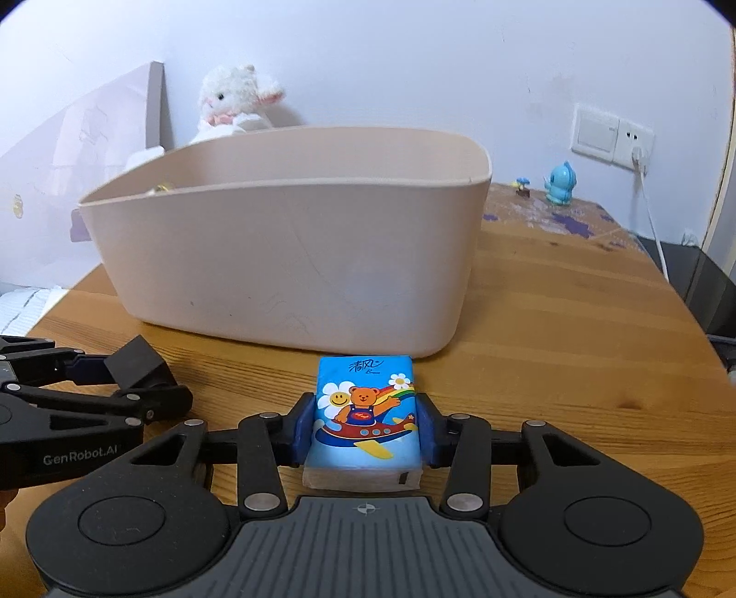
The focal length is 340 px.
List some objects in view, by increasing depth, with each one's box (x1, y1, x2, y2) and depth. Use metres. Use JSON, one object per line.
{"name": "beige plastic bin", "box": [80, 127, 491, 356], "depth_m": 0.154}
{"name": "white charging cable", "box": [632, 146, 669, 282], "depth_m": 0.418}
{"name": "white plush sheep", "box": [191, 65, 284, 143], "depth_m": 0.428}
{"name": "blue toy figurine", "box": [545, 161, 577, 205], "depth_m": 0.453}
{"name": "small yellow blue toy", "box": [511, 178, 530, 197], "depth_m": 0.485}

